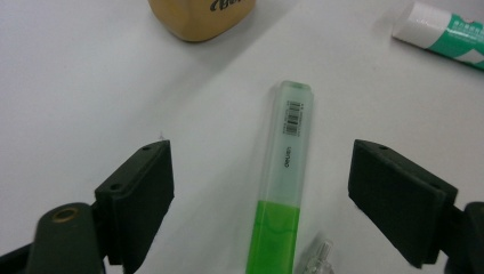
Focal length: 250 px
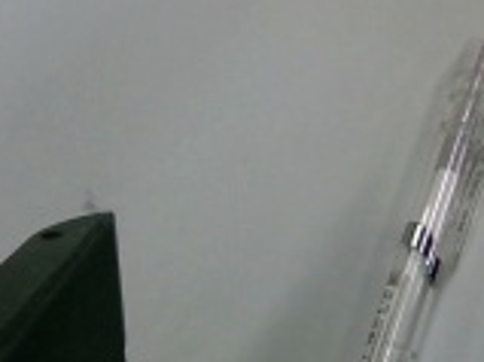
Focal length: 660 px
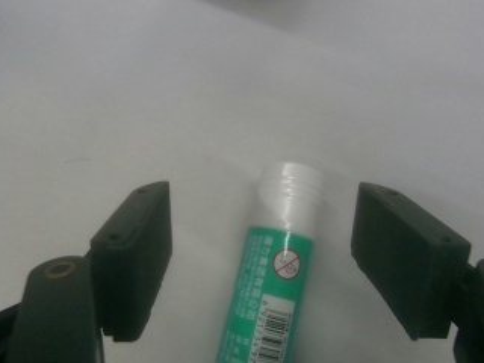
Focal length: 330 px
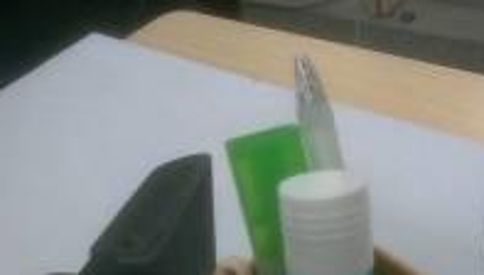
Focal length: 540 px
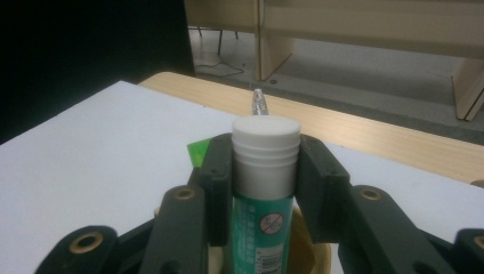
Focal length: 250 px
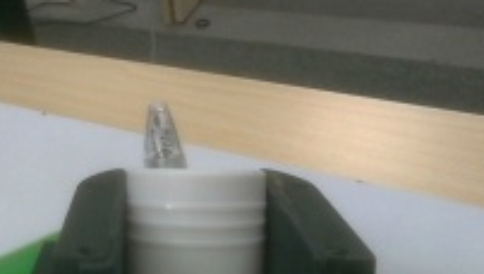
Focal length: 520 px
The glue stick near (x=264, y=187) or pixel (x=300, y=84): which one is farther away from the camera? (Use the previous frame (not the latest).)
pixel (x=300, y=84)
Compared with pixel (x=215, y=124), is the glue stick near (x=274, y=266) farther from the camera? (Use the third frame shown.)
nope
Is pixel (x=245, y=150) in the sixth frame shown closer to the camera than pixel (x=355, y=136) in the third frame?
nope
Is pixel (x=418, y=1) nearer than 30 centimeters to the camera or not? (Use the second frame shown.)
yep
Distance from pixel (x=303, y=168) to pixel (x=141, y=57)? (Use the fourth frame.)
33.3 centimeters
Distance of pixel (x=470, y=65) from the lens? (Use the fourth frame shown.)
150.7 centimeters
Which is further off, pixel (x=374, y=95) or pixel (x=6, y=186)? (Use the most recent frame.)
pixel (x=374, y=95)
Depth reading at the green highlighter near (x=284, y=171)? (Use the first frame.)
14.4 centimeters
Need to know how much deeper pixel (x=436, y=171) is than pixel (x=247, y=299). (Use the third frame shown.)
3.3 centimeters
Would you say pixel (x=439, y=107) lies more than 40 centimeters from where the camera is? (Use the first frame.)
nope
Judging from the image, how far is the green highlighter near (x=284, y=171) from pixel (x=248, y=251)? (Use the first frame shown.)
5.1 centimeters
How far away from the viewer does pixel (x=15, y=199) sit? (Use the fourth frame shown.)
35.8 centimeters
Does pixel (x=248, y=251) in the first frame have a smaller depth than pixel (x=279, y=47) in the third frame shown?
yep
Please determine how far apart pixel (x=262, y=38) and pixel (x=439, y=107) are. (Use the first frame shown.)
14.1 centimeters
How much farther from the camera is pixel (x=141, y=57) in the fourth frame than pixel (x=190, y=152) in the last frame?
17.3 centimeters
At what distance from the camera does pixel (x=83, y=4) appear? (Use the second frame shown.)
19.3 centimeters
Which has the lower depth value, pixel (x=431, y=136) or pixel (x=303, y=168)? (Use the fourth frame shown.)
pixel (x=303, y=168)
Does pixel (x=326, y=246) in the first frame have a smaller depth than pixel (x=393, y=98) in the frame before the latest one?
yep
